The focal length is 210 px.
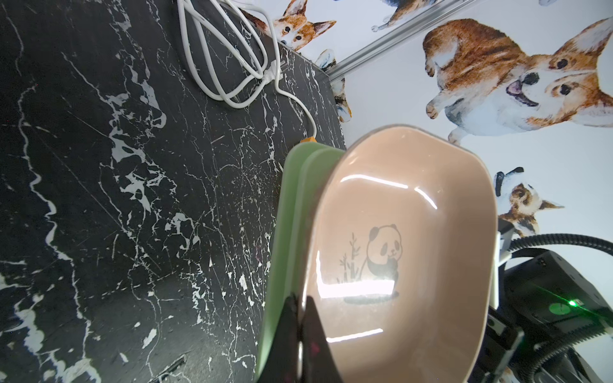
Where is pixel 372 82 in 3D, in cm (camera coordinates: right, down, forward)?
(23.7, -31.9, 70.0)

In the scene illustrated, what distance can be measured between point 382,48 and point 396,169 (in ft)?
2.182

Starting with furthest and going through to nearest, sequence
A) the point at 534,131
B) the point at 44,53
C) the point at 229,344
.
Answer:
the point at 534,131 > the point at 229,344 > the point at 44,53

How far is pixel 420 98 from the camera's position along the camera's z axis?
2.081ft

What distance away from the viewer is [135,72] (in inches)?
9.17

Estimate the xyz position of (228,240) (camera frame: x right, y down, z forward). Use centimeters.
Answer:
(-9.5, 6.6, 28.6)

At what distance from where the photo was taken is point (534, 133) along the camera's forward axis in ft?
1.691

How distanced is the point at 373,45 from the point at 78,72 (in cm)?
70.5

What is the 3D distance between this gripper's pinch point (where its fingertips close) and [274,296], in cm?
1.6

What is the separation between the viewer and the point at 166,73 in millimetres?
262

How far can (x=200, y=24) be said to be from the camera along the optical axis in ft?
0.972

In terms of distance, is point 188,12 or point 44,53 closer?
point 44,53

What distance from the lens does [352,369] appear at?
15.1cm

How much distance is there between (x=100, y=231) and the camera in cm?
18.6

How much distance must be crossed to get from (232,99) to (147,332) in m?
0.293

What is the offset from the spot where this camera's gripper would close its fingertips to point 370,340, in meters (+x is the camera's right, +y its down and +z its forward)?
(0.053, 0.057, 0.066)

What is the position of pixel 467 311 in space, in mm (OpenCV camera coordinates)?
(128, 89, 164)

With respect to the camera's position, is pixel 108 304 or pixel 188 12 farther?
pixel 188 12

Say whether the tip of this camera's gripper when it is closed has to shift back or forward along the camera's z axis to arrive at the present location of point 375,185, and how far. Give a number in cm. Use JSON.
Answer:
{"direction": "forward", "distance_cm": 5.0}

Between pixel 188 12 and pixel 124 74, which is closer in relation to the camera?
pixel 124 74

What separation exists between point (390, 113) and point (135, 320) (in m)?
0.735

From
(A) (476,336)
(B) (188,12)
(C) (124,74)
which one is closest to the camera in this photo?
(A) (476,336)

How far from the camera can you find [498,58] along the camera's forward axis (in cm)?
53.3

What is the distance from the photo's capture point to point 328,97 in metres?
0.678

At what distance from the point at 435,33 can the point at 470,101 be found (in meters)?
0.201

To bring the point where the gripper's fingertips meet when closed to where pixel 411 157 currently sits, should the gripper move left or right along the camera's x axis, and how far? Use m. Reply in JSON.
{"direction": "right", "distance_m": 0.071}

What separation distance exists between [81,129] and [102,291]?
0.437 ft
